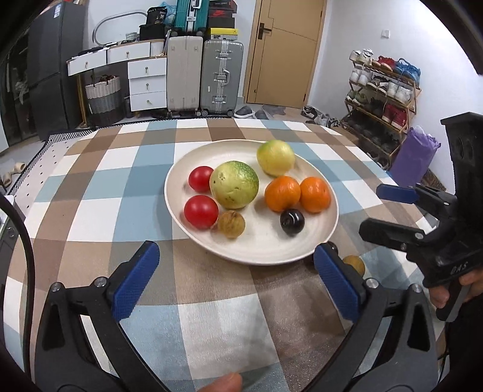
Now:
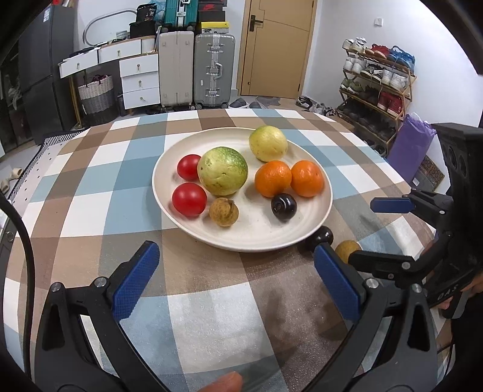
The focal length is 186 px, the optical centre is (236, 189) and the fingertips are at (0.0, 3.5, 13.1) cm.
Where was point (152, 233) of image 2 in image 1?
[163, 243]
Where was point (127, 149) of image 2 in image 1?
[136, 155]
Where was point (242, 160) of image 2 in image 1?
[254, 175]
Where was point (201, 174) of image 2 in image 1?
[214, 187]
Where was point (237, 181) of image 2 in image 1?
[248, 196]
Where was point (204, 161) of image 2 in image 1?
[217, 175]
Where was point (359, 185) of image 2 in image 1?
[364, 201]
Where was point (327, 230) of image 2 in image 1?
[333, 245]
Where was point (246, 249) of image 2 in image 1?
[255, 262]
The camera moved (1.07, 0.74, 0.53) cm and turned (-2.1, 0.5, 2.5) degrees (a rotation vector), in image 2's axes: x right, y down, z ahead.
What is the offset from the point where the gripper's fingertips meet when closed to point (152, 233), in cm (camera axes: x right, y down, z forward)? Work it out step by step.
Same point in image 1: (163, 243)
Lens distortion: too large to triangulate
Estimated depth ~ 17.6 cm
Right of the camera ~ -8.8 cm
Down from the camera ~ 4.6 cm
From the fingertips = (right, down, depth) - fingertips = (-8.8, 4.6, 17.6) - (0.0, 3.5, 13.1) = (-8.8, 1.1, 4.5) cm
Is that point where the fingertips would close? no
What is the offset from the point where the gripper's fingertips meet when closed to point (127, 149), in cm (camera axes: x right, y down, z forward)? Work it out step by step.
Same point in image 1: (136, 155)
Lens distortion: too large to triangulate
Estimated depth ~ 28.4 cm
Right of the camera ~ -19.2 cm
Down from the camera ~ -7.1 cm
From the fingertips = (right, down, depth) - fingertips = (-19.2, -7.1, 28.4) - (0.0, 3.5, 13.1) = (-19.2, -10.6, 15.3) cm
Is that point where the fingertips would close? no
